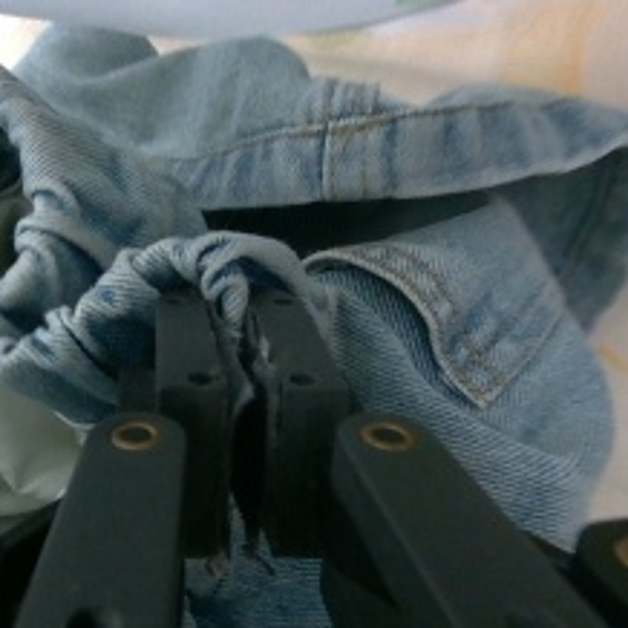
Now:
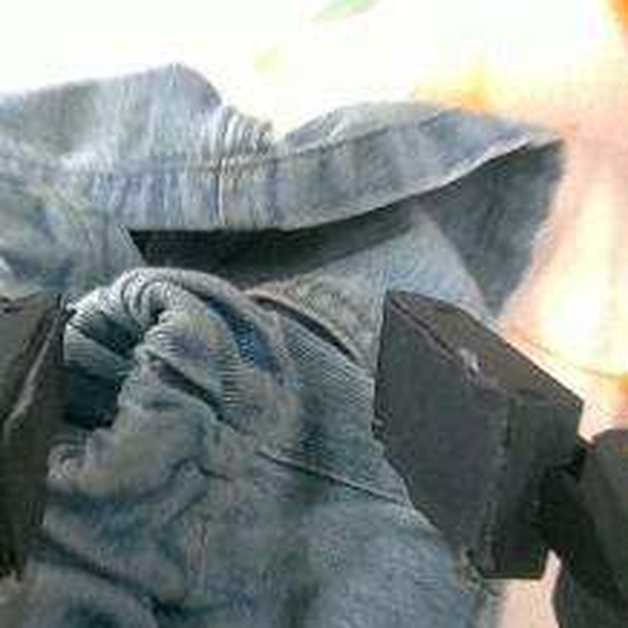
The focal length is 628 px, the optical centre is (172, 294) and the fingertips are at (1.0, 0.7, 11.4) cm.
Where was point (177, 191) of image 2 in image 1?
[269, 162]
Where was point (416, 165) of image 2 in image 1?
[542, 144]
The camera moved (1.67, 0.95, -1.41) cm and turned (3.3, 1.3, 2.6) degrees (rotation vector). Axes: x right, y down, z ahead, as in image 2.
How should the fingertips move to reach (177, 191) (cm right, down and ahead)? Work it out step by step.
In image 1: (269, 162)
Lens distortion: small
Without the rotation = (269, 162) rotated by (-3.3, -1.3, -2.6) degrees = (248, 196)
Shift in x = 248 - 177 = 71 px
Pixels from centre = 248 - 172 = 76 px
Depth = (focal length × move right - pixels from centre × move ahead) / shift = (628 × 1.67 - 76 × (-1.41)) / 71 = (1048.76 - (-107.16)) / 71 = 1155.92 / 71 = 16.3 cm
Right of the camera = (x - centre x) × depth / focal length = (177 - 172) × 16.3 / 628 = 0.1 cm
Down from the camera = (y - centre y) × depth / focal length = (191 - 294) × 16.3 / 628 = -2.7 cm
From the fingertips = (right, down, depth) - fingertips = (0.1, -2.7, 16.3) - (1.0, 0.7, 11.4) = (-0.9, -3.4, 4.9) cm
Would the fingertips close on that exact spot? no
